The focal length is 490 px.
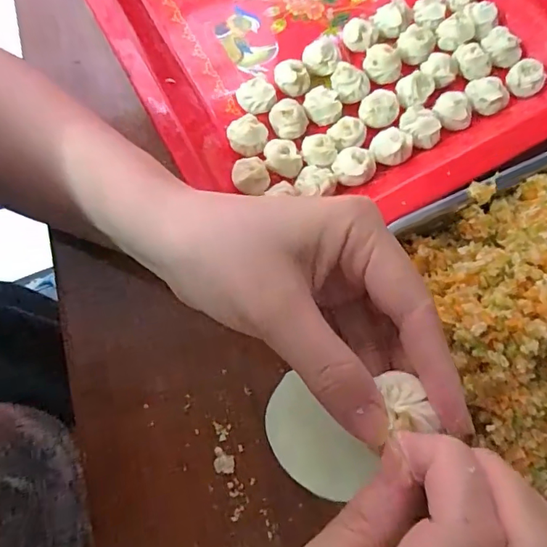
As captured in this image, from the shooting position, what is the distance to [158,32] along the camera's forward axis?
1.120 ft

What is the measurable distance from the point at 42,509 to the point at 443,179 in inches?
12.32

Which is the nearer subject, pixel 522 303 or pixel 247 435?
pixel 522 303

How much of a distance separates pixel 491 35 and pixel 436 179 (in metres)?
0.123

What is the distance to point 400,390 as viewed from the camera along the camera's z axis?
0.579 ft

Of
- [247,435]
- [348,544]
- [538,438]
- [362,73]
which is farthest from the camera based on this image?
[362,73]

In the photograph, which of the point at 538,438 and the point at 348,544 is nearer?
the point at 348,544

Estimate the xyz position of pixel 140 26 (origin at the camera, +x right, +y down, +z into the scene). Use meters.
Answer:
(-0.092, -0.175, 0.338)

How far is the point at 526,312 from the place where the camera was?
225 millimetres

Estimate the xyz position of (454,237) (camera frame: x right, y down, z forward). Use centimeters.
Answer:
(10.3, -2.1, 26.6)

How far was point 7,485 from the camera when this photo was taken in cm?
28.5

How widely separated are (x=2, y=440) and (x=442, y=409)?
0.795ft

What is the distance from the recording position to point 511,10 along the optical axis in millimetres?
318

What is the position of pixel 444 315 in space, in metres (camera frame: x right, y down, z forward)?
(0.086, 0.020, 0.237)

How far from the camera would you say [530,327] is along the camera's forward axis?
0.722ft

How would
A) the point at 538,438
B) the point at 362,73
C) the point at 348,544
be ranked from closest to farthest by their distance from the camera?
1. the point at 348,544
2. the point at 538,438
3. the point at 362,73

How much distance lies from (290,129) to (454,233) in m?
0.120

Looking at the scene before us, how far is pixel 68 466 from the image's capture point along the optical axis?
1.175 ft

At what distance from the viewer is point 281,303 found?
0.171m

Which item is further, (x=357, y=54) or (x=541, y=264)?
(x=357, y=54)

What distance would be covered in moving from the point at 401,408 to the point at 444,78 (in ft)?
0.755

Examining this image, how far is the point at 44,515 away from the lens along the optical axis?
0.314 metres
